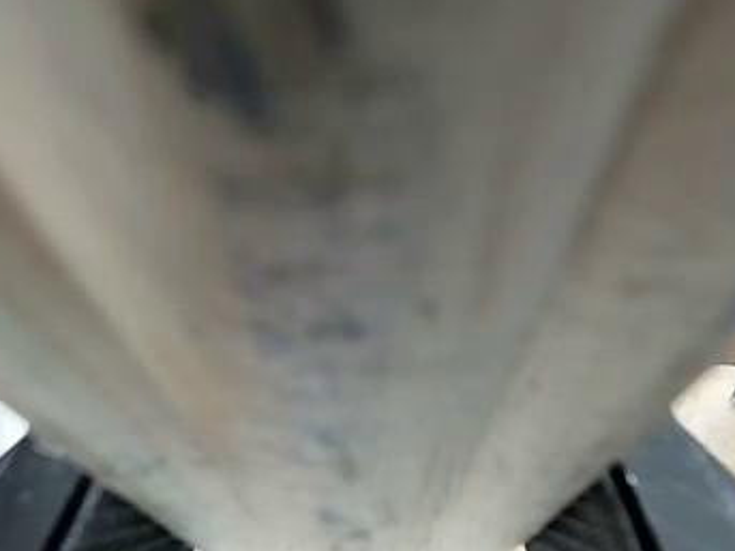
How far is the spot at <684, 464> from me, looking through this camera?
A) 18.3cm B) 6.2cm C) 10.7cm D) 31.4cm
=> B
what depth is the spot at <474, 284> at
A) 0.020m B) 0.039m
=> B
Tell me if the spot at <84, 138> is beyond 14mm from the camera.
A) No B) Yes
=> B
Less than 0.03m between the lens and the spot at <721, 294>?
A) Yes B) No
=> B
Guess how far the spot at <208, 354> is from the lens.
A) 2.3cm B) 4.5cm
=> B
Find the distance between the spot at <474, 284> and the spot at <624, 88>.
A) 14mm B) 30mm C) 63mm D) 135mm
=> A
